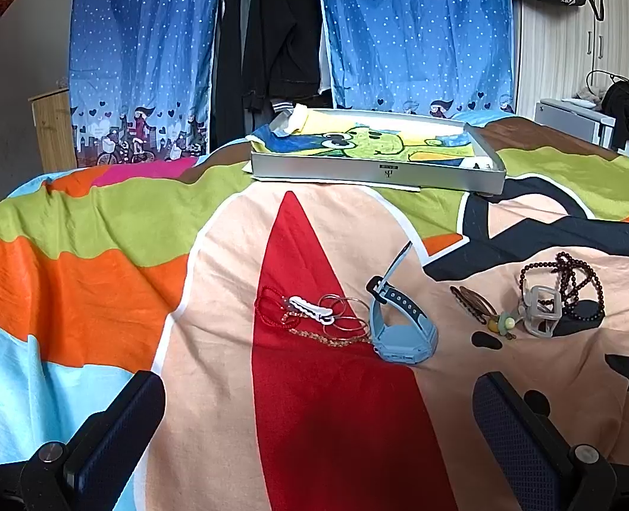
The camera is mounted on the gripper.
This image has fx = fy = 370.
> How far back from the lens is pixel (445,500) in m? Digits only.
0.167
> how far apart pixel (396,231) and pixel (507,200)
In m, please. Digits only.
0.212
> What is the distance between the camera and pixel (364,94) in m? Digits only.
1.124
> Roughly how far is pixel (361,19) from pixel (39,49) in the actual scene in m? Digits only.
2.181
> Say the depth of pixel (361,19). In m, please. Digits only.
1.017
